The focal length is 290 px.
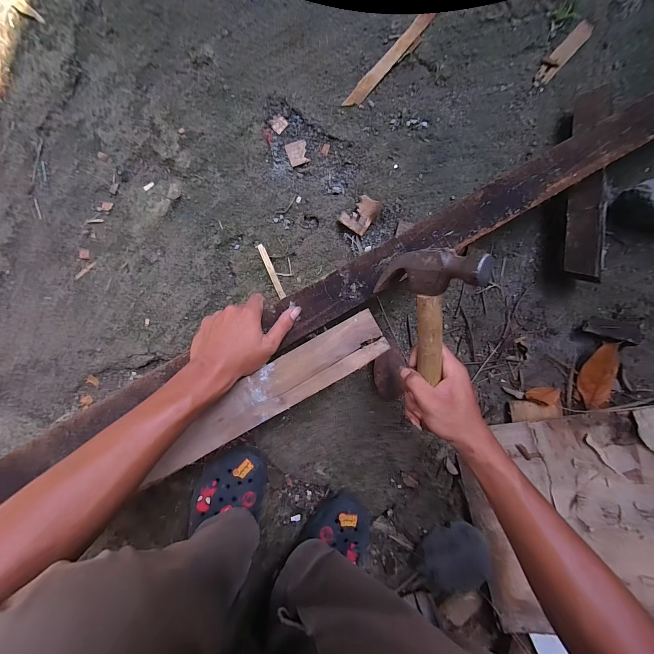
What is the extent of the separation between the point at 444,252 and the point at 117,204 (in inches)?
19.44

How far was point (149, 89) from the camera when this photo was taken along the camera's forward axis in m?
0.466

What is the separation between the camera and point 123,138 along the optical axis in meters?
0.463

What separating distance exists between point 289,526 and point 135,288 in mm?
477

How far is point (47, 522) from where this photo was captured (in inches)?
8.71

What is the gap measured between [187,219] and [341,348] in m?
0.332

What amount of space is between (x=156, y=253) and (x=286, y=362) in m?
0.292

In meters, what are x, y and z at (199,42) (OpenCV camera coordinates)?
(-0.203, -0.453, 0.469)

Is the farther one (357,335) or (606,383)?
(606,383)

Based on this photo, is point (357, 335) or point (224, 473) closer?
point (357, 335)

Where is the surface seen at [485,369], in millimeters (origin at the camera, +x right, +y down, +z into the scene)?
(283, 76, 526)

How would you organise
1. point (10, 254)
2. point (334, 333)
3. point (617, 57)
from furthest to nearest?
point (617, 57) > point (10, 254) > point (334, 333)

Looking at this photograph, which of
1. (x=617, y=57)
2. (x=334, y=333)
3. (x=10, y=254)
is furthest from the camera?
(x=617, y=57)

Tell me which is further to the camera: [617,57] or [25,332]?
[617,57]

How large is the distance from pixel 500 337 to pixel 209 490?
54.8 centimetres

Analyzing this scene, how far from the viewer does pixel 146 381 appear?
382 mm

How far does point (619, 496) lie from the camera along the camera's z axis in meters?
0.462

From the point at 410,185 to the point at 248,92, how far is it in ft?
1.002

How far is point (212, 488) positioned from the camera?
45.8cm

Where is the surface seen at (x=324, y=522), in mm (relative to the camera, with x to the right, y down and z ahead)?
(-4, 317, 479)

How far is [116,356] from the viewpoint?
483 mm

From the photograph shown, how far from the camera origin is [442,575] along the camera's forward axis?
46.4 cm

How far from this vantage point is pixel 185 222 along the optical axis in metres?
0.480
